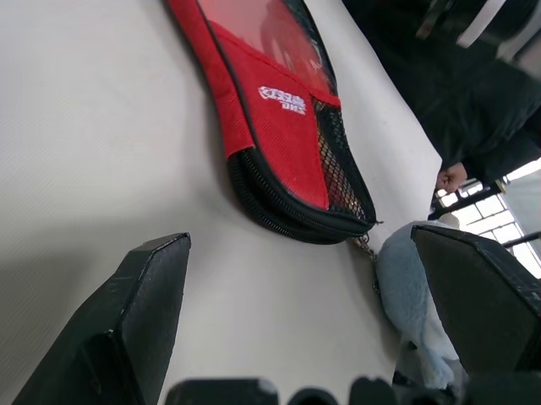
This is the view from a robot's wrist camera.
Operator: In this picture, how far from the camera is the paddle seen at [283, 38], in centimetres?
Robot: 27.0 cm
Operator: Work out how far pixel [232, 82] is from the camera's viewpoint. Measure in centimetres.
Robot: 17.9 cm
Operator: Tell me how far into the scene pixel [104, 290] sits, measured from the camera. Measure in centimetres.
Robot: 6.7 cm
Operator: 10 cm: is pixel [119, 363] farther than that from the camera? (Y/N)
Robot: N
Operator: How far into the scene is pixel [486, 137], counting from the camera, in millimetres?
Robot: 802 mm
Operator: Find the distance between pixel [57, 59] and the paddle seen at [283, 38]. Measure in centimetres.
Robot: 18.9 cm
